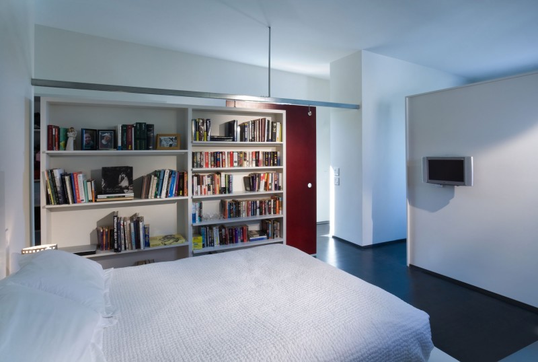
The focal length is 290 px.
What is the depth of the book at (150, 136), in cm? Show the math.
Endpoints: (150, 123), (151, 149)
Real span ~ 29.0 cm
Apparent span = sqrt((151 - 150)**2 + (149 - 123)**2) = 26 px
Depth = focal length * real span / apparent span = 290 * 29.0 / 26 = 323.5 cm
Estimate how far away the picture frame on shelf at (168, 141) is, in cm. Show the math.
Endpoints: (156, 141), (180, 141)
Real span ~ 28.3 cm
Apparent span = 180 - 156 = 24 px
Depth = focal length * real span / apparent span = 290 * 28.3 / 24 = 342.0 cm
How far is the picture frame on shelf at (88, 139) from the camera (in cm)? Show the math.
Endpoints: (89, 128), (89, 150)
Real span ~ 22.4 cm
Apparent span = 150 - 128 = 22 px
Depth = focal length * real span / apparent span = 290 * 22.4 / 22 = 295.3 cm
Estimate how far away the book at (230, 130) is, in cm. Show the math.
Endpoints: (233, 119), (233, 141)
Real span ~ 27.8 cm
Apparent span = 141 - 119 = 22 px
Depth = focal length * real span / apparent span = 290 * 27.8 / 22 = 366.5 cm
